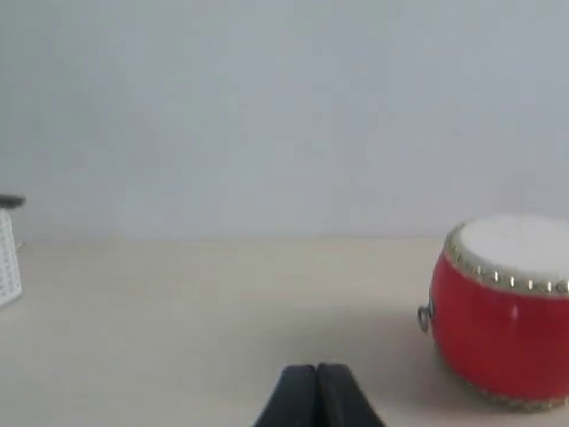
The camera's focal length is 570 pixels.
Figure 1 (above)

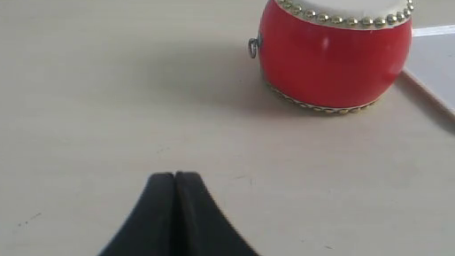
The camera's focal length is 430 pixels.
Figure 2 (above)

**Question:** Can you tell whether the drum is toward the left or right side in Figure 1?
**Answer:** right

